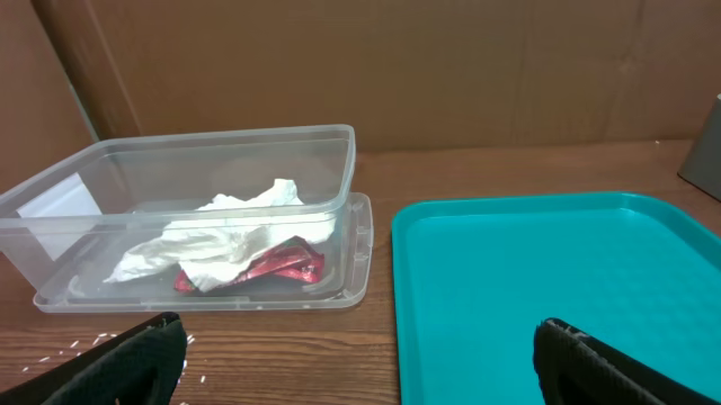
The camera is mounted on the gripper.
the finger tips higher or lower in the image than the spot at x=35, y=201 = lower
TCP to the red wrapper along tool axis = 21.5 cm
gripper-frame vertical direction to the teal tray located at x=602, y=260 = down
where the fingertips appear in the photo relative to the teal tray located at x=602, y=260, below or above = below
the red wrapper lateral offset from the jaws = left by 6.7 cm
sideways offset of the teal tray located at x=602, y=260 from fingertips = right by 22.7 cm
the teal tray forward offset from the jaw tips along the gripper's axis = 21.5 cm
